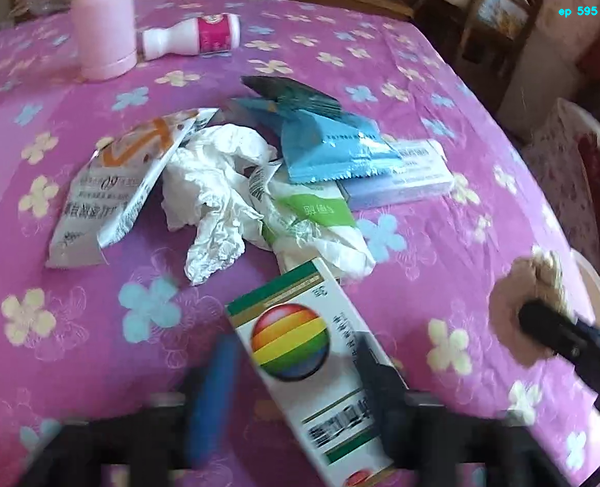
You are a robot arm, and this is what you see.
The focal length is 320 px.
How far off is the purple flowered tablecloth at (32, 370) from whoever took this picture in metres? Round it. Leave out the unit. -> 0.11
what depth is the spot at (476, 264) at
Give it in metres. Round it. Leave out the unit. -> 0.22
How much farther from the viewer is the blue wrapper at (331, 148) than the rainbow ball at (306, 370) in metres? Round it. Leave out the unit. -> 0.06
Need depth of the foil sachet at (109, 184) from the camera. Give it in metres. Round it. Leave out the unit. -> 0.16
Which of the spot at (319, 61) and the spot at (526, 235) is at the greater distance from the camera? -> spot at (319, 61)
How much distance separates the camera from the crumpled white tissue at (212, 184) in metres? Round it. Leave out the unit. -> 0.16
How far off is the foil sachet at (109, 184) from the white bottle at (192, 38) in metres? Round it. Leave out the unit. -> 0.23
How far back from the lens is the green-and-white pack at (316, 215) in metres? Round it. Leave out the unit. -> 0.18
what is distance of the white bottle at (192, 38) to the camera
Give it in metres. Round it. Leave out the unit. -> 0.28
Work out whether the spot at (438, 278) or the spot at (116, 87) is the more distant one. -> spot at (116, 87)
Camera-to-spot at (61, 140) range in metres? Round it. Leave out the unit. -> 0.20
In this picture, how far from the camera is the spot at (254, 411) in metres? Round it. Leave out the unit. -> 0.13
